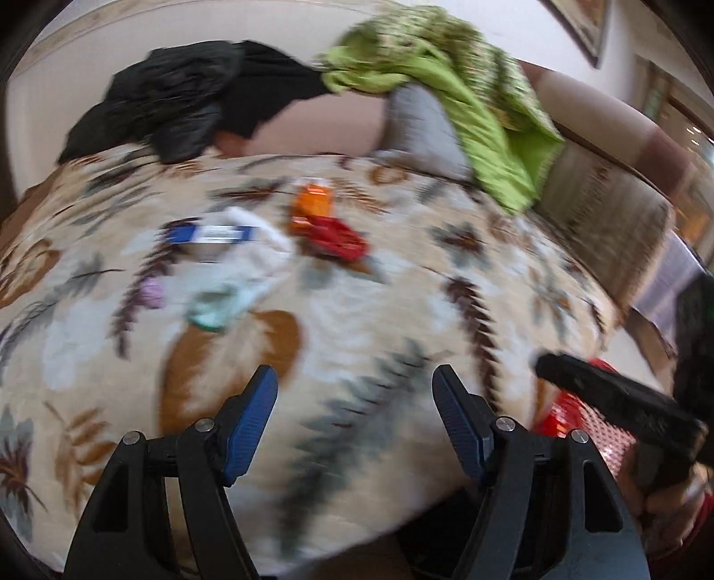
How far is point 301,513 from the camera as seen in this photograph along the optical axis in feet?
0.47

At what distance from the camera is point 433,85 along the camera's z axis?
1.945ft

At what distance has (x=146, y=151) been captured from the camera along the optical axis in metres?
0.41

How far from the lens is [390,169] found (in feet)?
2.06

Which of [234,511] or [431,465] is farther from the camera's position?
[431,465]

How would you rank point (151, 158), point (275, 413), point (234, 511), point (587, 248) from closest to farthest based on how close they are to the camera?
point (234, 511) → point (275, 413) → point (151, 158) → point (587, 248)

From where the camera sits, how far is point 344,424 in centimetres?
19.3

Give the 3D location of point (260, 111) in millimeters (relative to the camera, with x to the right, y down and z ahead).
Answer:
(-232, -452, 526)

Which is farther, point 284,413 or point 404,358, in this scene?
point 404,358

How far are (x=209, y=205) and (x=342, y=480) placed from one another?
401 millimetres

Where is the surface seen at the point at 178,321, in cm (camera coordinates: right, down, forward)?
(-16.5, 2.3, 21.7)

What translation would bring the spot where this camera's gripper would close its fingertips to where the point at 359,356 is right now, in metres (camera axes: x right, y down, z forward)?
(0.004, 0.017, 0.109)

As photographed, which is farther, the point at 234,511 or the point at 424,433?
the point at 424,433

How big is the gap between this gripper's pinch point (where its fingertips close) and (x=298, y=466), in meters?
0.10

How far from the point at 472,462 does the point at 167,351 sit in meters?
0.23

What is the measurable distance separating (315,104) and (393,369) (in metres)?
0.67

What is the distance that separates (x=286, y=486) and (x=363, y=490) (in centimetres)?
5.6

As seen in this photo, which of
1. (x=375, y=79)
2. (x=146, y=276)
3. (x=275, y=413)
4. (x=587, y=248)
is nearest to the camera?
(x=275, y=413)

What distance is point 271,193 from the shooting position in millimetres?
416

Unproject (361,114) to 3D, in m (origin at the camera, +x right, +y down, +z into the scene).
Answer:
(0.015, -0.504, 0.638)

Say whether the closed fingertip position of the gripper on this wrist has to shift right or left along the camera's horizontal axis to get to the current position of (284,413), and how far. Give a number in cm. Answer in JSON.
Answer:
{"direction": "left", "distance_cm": 5.3}

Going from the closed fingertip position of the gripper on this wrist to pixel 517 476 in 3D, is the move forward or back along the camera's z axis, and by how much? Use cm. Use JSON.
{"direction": "back", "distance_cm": 8.2}

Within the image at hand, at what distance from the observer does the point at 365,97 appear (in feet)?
2.06

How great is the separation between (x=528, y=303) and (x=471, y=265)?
10.9 centimetres

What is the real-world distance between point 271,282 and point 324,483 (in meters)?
0.20

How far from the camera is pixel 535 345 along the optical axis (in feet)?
0.99

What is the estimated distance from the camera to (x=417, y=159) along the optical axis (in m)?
0.61
